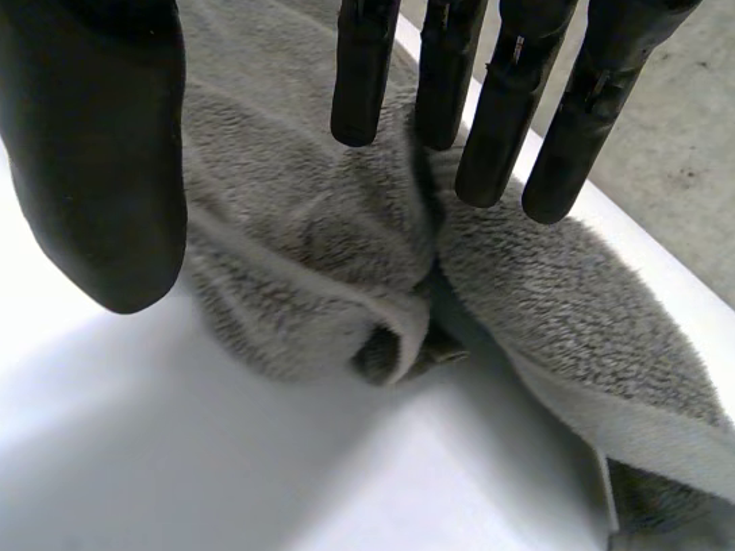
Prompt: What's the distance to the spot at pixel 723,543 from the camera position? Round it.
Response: About 19 cm.

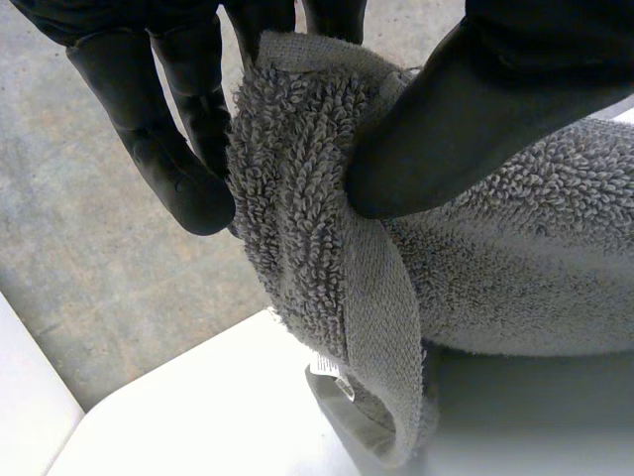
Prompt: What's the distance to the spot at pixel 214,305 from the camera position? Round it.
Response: About 65 cm.

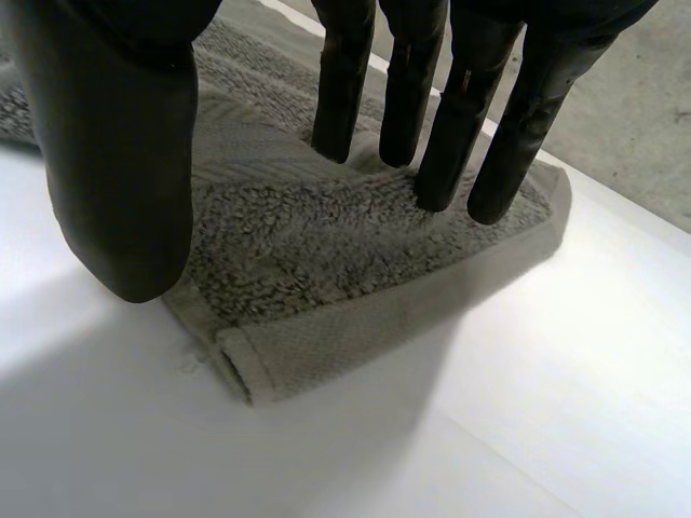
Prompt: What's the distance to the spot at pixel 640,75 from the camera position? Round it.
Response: About 49 cm.

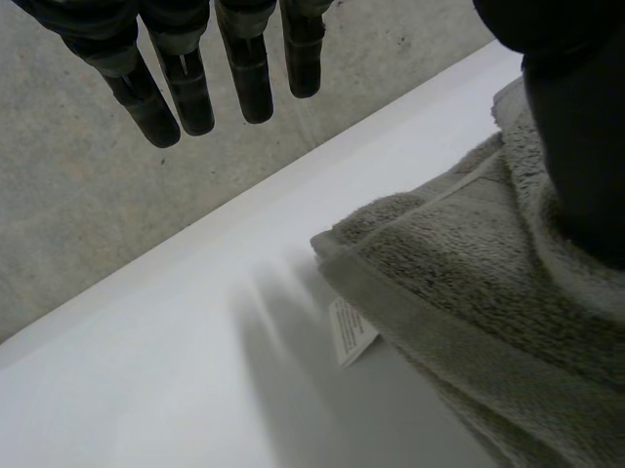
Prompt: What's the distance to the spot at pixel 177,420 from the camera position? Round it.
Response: About 18 cm.

